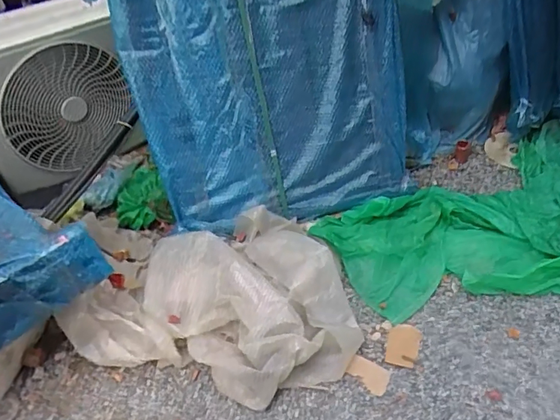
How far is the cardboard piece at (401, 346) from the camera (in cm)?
137.9
